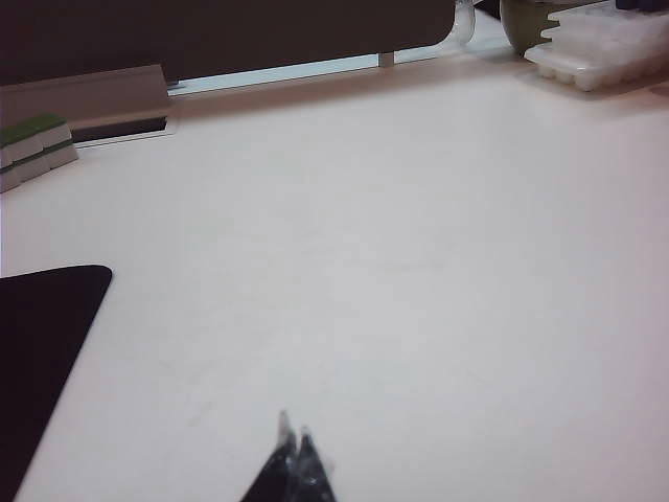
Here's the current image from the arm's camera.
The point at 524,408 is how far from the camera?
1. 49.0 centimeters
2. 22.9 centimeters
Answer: 2. 22.9 centimeters
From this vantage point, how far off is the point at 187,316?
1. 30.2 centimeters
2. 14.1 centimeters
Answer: 1. 30.2 centimeters
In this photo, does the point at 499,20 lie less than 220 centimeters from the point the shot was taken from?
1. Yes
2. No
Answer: 1. Yes
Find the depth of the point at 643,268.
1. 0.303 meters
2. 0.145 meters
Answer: 1. 0.303 meters
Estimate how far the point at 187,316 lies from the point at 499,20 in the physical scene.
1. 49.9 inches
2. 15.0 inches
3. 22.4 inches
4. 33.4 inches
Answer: 4. 33.4 inches
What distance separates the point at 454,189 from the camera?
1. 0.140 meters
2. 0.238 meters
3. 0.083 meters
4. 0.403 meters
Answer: 4. 0.403 meters
